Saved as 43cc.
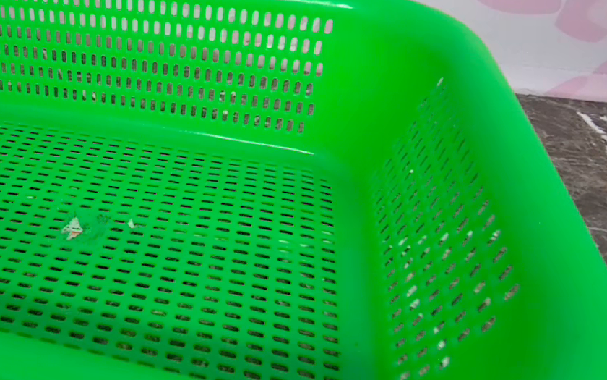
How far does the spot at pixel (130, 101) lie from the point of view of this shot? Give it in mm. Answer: 321 mm
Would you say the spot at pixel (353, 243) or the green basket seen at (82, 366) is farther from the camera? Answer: the spot at pixel (353, 243)
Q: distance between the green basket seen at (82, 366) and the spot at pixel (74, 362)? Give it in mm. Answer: 2 mm
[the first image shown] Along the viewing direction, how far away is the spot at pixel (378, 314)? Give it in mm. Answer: 248 mm
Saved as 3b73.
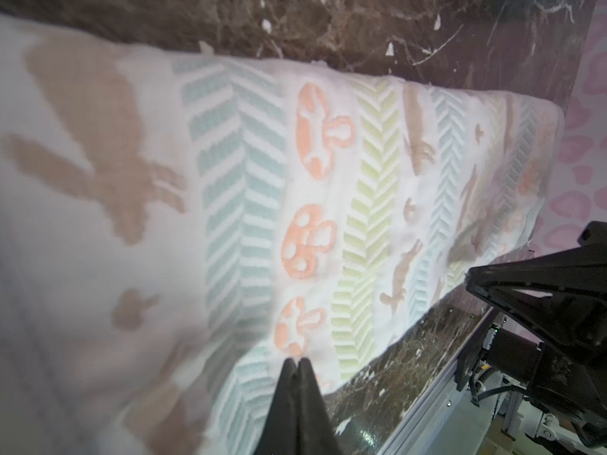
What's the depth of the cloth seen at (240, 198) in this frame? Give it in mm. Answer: 75 mm
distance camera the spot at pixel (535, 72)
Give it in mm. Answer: 311 mm
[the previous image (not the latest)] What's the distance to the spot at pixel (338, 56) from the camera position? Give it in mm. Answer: 313 mm
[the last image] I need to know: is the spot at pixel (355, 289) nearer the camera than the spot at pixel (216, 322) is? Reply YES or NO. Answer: NO
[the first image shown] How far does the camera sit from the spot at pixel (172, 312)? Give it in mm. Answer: 224 mm
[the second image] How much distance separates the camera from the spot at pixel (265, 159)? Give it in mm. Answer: 76 mm
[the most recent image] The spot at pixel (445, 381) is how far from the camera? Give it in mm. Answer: 379 mm
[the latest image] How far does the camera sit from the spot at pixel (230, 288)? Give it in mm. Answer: 81 mm
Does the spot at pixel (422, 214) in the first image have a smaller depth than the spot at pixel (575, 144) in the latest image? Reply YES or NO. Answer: YES
